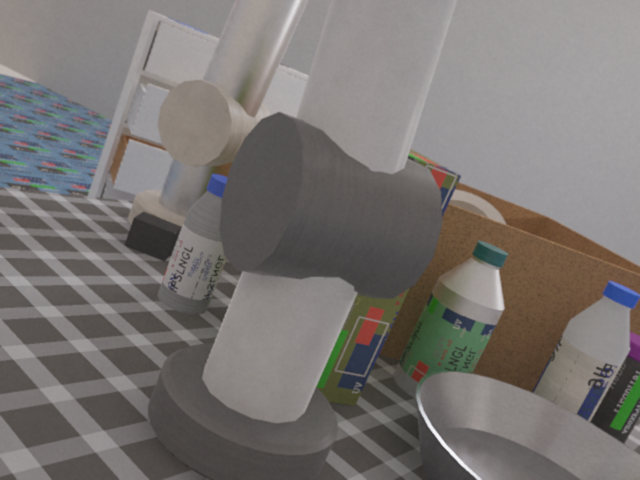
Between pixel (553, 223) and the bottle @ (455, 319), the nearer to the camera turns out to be the bottle @ (455, 319).
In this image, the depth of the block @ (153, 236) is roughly 689 mm.
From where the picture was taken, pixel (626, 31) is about 3522 mm away.
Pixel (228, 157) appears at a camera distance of 727 mm.
